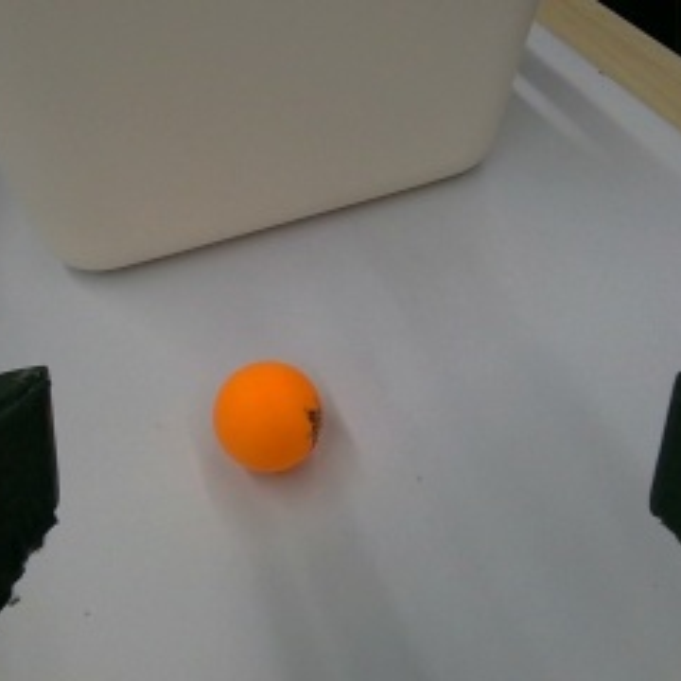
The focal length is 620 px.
* **camera-to-ball distance:** 21.1 cm
* **the ball physical width:** 3.7 cm
